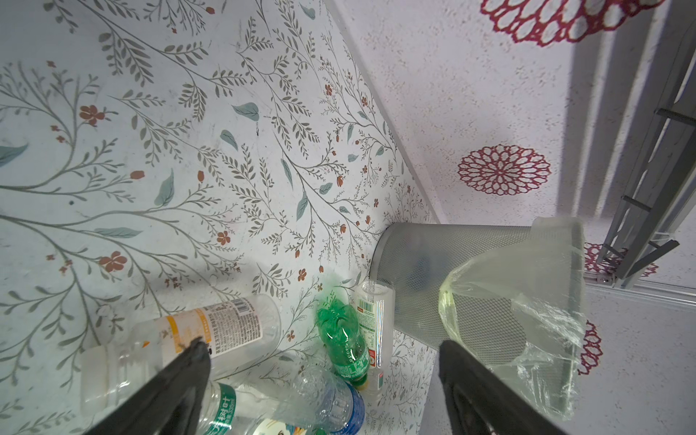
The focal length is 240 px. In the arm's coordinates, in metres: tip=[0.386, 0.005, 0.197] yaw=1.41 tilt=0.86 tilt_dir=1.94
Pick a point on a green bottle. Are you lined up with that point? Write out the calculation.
Green bottle: at (337, 319)
Spot straight below the gripper: (176, 262)
Error right in the image: about 0.186 m
Error up in the image: about -0.105 m
Image right, in the arm's axes = (cos(yaw), sin(yaw)) = (cos(1.41), sin(1.41)) = (0.160, 0.987)
Image up, in the arm's axes = (-sin(yaw), cos(yaw)) = (-0.987, 0.160)
Move = error right * image right + error up * image up = 0.186 * (0.160, 0.987) + (-0.105) * (-0.987, 0.160) = (0.133, 0.167) m
Goal = tip + move = (0.386, 0.005) + (0.133, 0.167) = (0.519, 0.172) m
Distance to move = sqrt(0.133^2 + 0.167^2) = 0.213 m
Lined up (within 0.02 m)? 0.213 >= 0.02, so no
